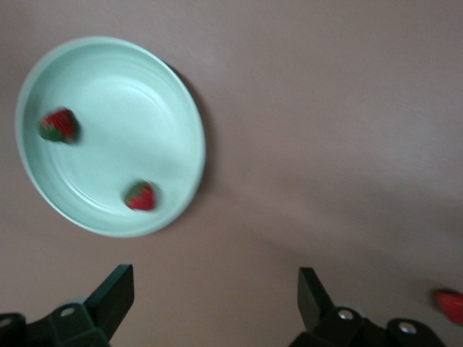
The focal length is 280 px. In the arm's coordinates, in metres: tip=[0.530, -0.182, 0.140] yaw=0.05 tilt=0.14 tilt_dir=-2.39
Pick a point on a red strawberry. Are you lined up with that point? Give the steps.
Red strawberry: pixel (139, 198)
Going straight down, the gripper lands at: (238, 209)
Error right in the picture ≈ -0.100 m
Error up in the picture ≈ 0.018 m
Picture right, in the arm's axes = (cos(yaw), sin(yaw)) = (cos(0.05), sin(0.05)) = (0.999, 0.050)
Picture up, in the arm's axes = (-sin(yaw), cos(yaw)) = (-0.050, 0.999)
Move = error right · picture right + error up · picture up = -0.100 · (0.999, 0.050) + 0.018 · (-0.050, 0.999) = (-0.101, 0.013) m
Goal = tip + move = (0.530, -0.182) + (-0.101, 0.013) = (0.429, -0.169) m
Length of the move = √((-0.101)² + 0.013²) = 0.102 m
Lined up (within 0.02 m)? 0.102 ≥ 0.02, so no
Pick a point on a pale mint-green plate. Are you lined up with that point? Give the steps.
Pale mint-green plate: pixel (137, 116)
Going straight down, the gripper lands at: (238, 209)
Error right in the picture ≈ -0.105 m
Error up in the picture ≈ 0.102 m
Picture right, in the arm's axes = (cos(yaw), sin(yaw)) = (cos(0.05), sin(0.05)) = (0.999, 0.050)
Picture up, in the arm's axes = (-sin(yaw), cos(yaw)) = (-0.050, 0.999)
Move = error right · picture right + error up · picture up = -0.105 · (0.999, 0.050) + 0.102 · (-0.050, 0.999) = (-0.110, 0.097) m
Goal = tip + move = (0.530, -0.182) + (-0.110, 0.097) = (0.420, -0.085) m
Length of the move = √((-0.110)² + 0.097²) = 0.147 m
Lined up (within 0.02 m)? 0.147 ≥ 0.02, so no
